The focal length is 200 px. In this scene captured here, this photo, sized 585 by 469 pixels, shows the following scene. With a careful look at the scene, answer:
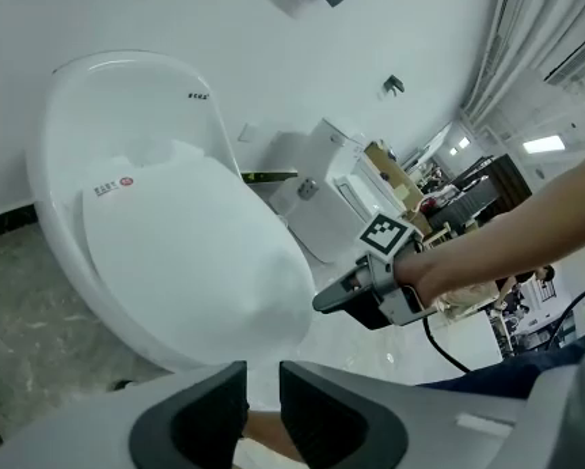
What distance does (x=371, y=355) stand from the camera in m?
1.12

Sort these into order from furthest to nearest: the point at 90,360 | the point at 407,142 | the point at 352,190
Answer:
the point at 407,142 → the point at 352,190 → the point at 90,360

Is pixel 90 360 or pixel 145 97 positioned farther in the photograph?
pixel 90 360

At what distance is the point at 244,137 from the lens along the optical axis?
0.99m

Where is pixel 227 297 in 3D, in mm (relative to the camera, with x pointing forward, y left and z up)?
(296, 100, -97)

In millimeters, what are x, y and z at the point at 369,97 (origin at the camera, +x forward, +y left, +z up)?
(1402, -594, 1028)

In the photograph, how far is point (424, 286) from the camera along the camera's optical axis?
244 millimetres

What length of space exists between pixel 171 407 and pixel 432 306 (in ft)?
0.96

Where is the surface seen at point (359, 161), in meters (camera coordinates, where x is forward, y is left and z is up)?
(1.761, -0.582, 0.641)

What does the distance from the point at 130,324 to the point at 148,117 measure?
0.37 meters

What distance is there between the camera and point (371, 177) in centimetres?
174.6

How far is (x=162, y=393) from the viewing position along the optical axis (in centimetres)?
5.5

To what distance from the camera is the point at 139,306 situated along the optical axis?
0.21 m

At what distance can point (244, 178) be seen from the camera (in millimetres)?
1277

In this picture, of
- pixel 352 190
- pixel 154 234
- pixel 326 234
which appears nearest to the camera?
pixel 154 234

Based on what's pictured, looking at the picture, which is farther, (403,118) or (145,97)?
(403,118)

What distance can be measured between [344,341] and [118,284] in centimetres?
111.8

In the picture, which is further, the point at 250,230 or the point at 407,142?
the point at 407,142

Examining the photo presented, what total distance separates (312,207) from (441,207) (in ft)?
15.81

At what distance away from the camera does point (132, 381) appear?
0.40 m

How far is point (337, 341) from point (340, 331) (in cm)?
7.3

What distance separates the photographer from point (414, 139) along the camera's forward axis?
3.43m

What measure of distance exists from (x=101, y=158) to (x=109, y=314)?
27.0 centimetres
